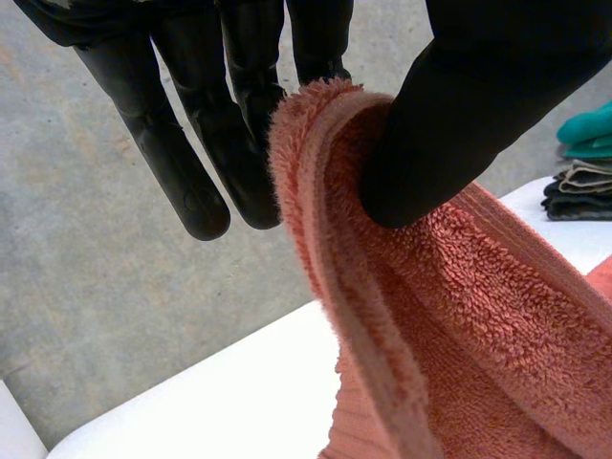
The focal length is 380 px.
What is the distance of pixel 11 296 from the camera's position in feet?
1.945

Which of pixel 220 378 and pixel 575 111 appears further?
pixel 575 111

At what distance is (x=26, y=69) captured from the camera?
0.582 meters

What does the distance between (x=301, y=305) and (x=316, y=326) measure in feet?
0.405

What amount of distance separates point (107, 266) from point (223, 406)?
0.315 m

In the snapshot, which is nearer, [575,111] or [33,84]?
[33,84]

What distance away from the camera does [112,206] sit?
2.086ft

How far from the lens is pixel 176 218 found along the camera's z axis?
0.674 meters

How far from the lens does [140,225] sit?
0.653 metres

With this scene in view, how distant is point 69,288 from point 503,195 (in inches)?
38.21

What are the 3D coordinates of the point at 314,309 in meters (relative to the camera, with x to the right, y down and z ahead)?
(0.014, 0.148, 0.725)

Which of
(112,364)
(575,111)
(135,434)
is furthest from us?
(575,111)

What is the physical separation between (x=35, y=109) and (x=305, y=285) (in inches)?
21.84

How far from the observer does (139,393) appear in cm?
66.8

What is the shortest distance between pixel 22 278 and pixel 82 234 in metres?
0.111

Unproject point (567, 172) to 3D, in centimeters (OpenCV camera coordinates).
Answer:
(44.3, -10.2, 63.3)

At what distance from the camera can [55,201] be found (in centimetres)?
60.6

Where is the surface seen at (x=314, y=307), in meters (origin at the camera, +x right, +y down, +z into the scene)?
(0.014, 0.146, 0.736)

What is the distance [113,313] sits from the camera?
25.44 inches

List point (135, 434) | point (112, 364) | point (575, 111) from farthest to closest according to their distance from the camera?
point (575, 111)
point (112, 364)
point (135, 434)

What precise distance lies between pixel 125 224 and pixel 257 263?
0.245 meters

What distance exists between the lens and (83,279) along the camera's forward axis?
2.057ft

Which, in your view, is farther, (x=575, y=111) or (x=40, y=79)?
(x=575, y=111)
